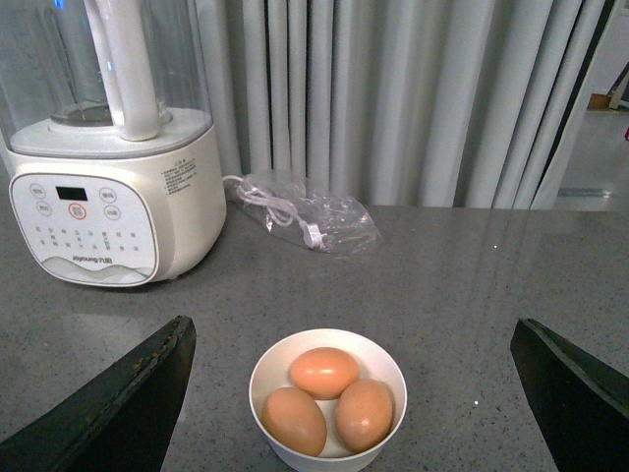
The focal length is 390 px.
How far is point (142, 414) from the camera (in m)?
0.076
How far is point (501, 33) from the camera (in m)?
0.557
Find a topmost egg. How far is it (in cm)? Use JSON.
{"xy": [321, 371], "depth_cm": 31.4}
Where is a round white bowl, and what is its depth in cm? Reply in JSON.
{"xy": [269, 376], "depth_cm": 31.8}
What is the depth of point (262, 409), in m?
0.293
